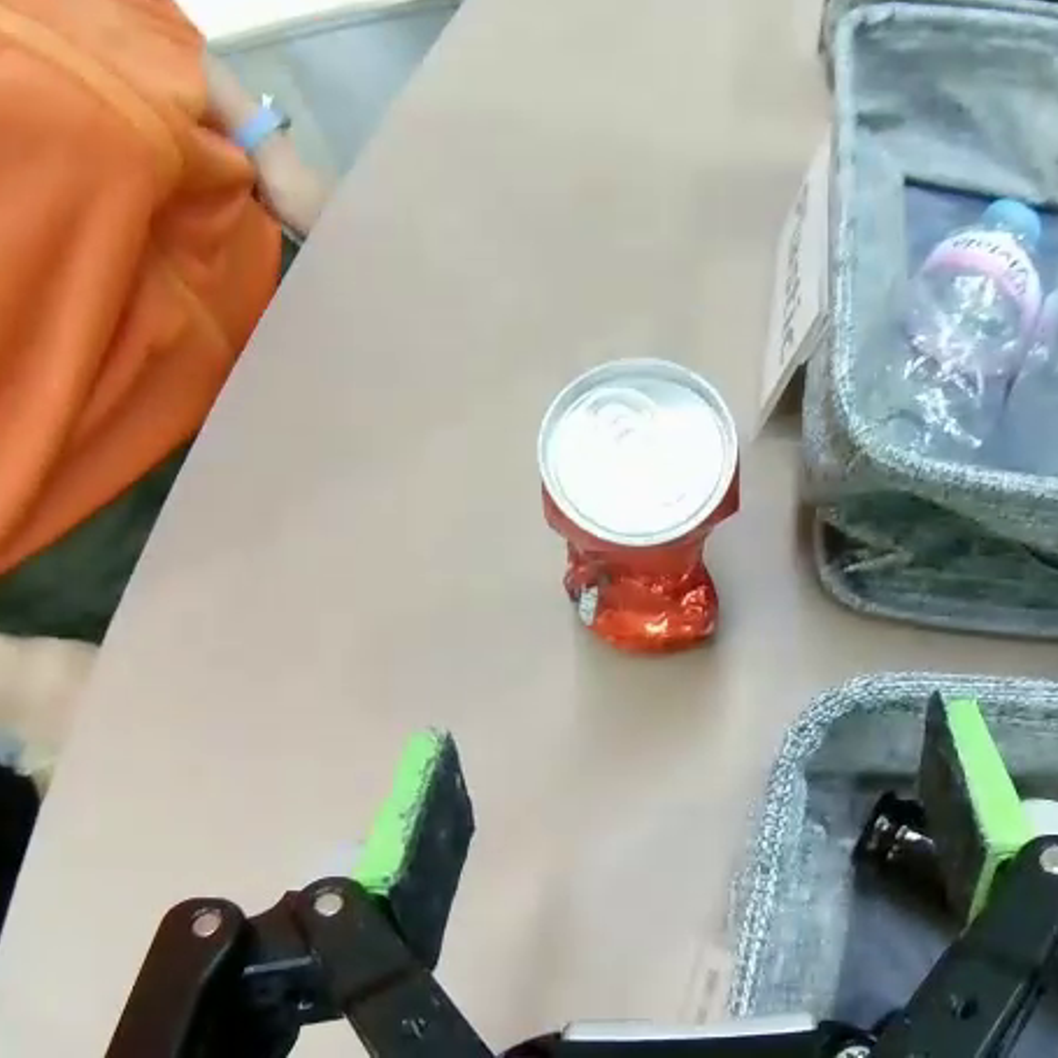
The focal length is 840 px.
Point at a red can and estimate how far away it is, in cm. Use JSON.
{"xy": [638, 442], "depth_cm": 21.7}
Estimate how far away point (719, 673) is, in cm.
30.1
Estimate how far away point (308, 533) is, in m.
0.380
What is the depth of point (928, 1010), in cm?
6.6
